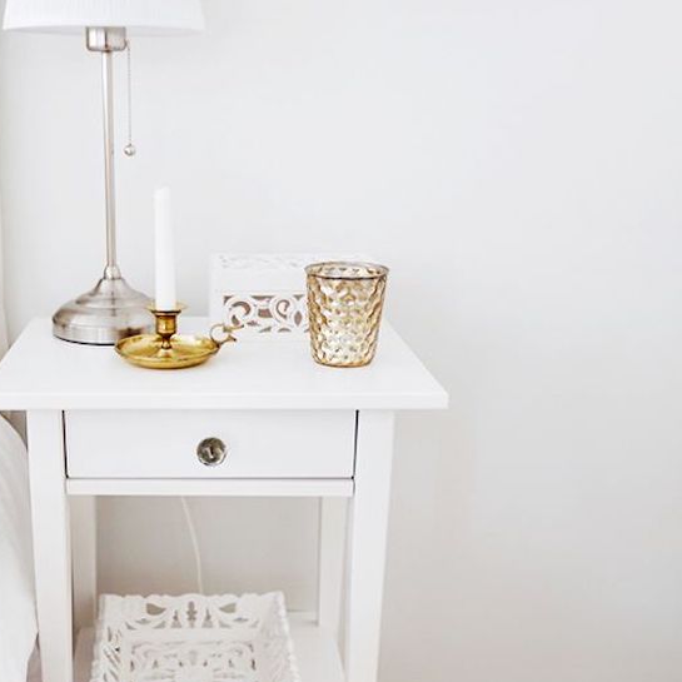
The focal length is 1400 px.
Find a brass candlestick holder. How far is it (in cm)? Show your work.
Pixel: (172, 342)
Endpoints: (117, 348), (233, 338)
Span in the image = sqrt((233 - 117)**2 + (348 - 338)**2) = 116 px
True span ~ 11.9 cm
Depth = focal length * true span / span in the image = 1400 * 11.9 / 116 = 143.6 cm
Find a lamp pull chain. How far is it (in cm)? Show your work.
Pixel: (129, 101)
Endpoints: (127, 40), (129, 157)
Span in the image = sqrt((129 - 127)**2 + (157 - 40)**2) = 117 px
True span ~ 12.7 cm
Depth = focal length * true span / span in the image = 1400 * 12.7 / 117 = 152.0 cm
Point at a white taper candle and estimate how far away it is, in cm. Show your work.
Pixel: (163, 252)
Endpoints: (162, 189), (167, 308)
Span in the image = sqrt((167 - 162)**2 + (308 - 189)**2) = 119 px
True span ~ 11.6 cm
Depth = focal length * true span / span in the image = 1400 * 11.6 / 119 = 136.5 cm
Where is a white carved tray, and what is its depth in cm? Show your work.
Pixel: (193, 661)
Endpoints: (91, 665), (293, 657)
Span in the image = sqrt((293 - 91)**2 + (665 - 657)**2) = 202 px
True span ~ 23.6 cm
Depth = focal length * true span / span in the image = 1400 * 23.6 / 202 = 163.6 cm
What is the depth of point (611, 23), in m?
1.607
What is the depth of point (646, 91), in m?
1.631
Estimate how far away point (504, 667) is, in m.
1.844
